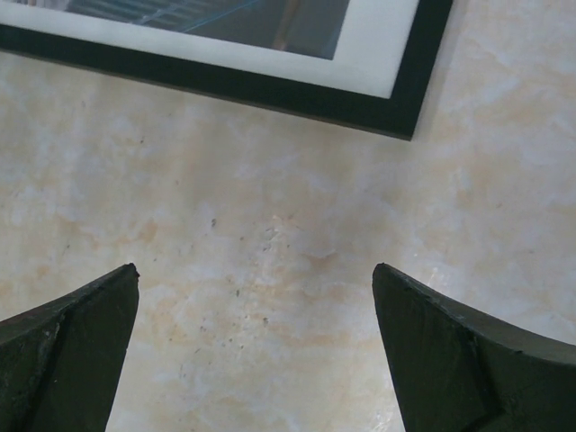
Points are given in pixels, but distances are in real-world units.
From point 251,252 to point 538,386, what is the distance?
0.784 ft

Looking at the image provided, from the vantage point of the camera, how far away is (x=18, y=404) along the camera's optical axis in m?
0.071

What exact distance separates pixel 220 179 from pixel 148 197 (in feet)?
0.208

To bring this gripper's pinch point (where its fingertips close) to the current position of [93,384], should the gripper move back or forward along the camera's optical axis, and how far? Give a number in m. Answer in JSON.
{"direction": "back", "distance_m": 0.045}

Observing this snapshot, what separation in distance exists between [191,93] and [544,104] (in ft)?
0.803

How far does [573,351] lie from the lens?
75mm

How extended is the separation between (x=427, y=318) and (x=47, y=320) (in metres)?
0.092

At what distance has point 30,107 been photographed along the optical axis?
0.333 m

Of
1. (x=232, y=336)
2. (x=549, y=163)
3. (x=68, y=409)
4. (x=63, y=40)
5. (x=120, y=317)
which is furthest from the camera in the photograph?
(x=63, y=40)

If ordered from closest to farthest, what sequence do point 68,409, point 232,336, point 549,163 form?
point 68,409 < point 549,163 < point 232,336

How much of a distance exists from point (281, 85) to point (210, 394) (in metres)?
0.240

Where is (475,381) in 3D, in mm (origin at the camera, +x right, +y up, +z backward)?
(38, -33, -80)

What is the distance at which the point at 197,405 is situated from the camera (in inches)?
11.78

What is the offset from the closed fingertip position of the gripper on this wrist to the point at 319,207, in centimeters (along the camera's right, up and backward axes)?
(3.5, 2.8, -13.3)

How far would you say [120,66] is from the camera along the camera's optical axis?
12.05 inches

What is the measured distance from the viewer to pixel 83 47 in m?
0.313

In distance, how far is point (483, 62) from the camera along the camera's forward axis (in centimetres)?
26.1

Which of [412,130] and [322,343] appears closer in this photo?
[412,130]

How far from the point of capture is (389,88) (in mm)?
265

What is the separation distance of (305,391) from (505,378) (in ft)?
0.774

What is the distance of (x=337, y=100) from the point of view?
0.271 m

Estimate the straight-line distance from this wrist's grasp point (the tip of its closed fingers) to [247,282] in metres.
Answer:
0.147

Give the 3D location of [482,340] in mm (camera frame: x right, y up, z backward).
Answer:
(39, -25, -80)

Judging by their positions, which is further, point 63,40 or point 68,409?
point 63,40

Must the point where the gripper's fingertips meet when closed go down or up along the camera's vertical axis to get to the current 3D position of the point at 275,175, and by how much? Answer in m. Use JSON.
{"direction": "up", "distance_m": 0.051}

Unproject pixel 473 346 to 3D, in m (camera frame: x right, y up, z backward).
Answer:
(0.038, -0.027, -0.080)
